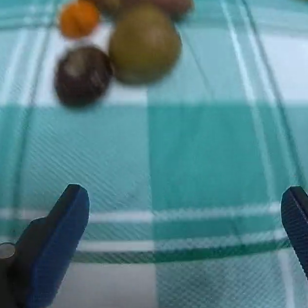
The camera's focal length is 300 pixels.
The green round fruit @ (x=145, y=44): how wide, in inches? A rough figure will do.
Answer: 2 in.
